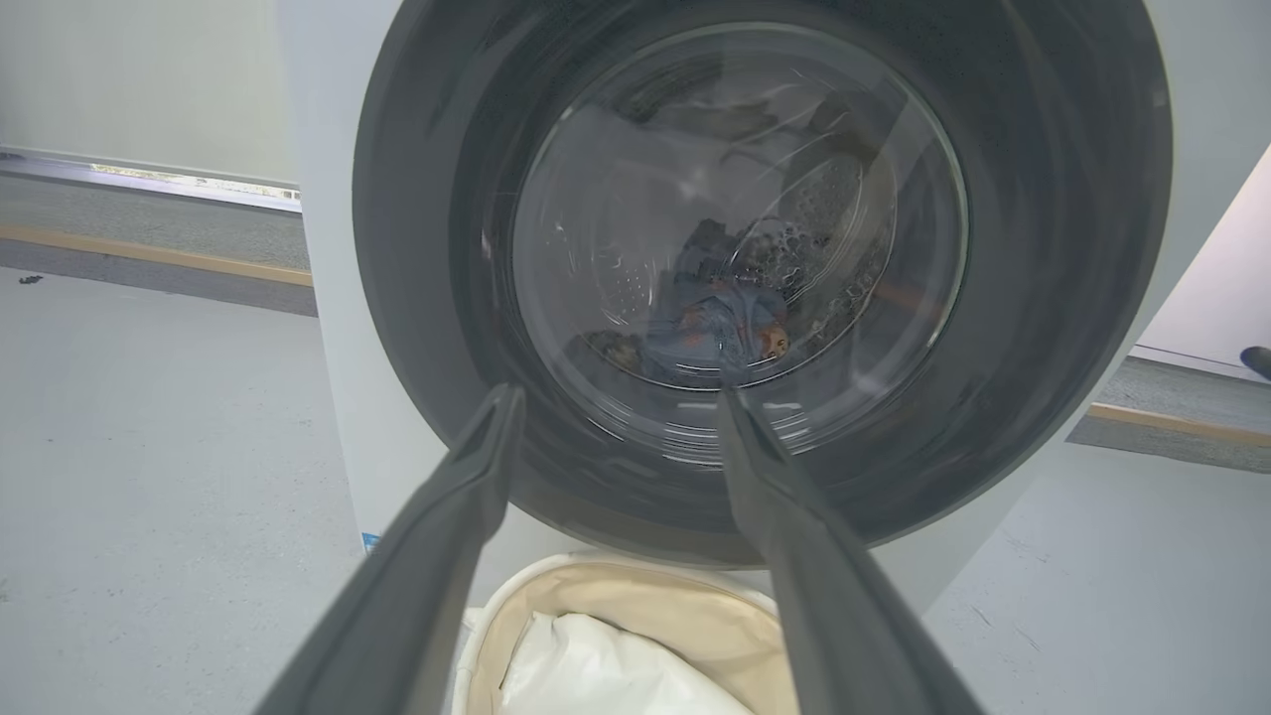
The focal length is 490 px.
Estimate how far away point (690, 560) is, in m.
0.41
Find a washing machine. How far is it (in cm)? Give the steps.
Pixel: (894, 254)
Endpoints: (318, 306), (1158, 306)
Size in pixels = 1158 - 318 = 840 px
Actual size ≈ 59.4 cm
Distance from the camera = focal length * actual size / size in pixels = 490 * 59.4 / 840 = 34.6 cm
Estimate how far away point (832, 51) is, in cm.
28.0
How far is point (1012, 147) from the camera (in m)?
0.27
